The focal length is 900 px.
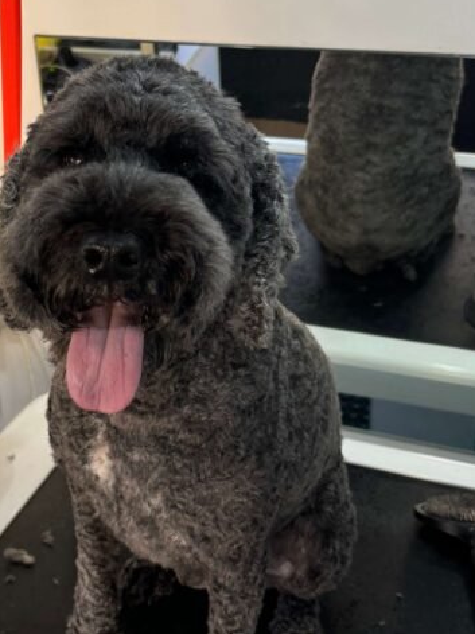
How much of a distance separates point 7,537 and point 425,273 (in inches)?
29.5

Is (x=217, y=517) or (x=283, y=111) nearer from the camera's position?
(x=217, y=517)

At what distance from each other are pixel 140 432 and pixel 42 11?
72 cm

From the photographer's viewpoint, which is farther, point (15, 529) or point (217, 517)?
point (15, 529)

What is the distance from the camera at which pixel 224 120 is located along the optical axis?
0.78m

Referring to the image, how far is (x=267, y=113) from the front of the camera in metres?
1.28

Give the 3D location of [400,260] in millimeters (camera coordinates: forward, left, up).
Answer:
(1439, -249, 89)

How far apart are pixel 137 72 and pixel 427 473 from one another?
763mm

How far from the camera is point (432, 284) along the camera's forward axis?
4.70 feet

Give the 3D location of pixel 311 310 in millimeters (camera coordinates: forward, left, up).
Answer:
(1433, -112, 12)

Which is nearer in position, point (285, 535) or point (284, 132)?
point (285, 535)

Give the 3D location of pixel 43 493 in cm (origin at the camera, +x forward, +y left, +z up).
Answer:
(121, 26, -24)

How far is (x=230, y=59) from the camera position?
1220 mm

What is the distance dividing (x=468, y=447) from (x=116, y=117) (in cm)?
95

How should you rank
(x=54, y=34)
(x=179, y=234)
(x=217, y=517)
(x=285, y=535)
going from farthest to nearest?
(x=54, y=34) > (x=285, y=535) > (x=217, y=517) > (x=179, y=234)

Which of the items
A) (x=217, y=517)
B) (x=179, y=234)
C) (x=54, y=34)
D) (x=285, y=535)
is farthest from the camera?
(x=54, y=34)

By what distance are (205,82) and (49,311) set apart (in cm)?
25

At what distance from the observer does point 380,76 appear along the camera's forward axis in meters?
1.19

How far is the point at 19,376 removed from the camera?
161cm

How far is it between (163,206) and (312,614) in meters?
0.55

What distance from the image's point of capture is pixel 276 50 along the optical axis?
1196 mm

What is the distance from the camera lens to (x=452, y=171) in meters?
1.34

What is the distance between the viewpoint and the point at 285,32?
3.87 ft
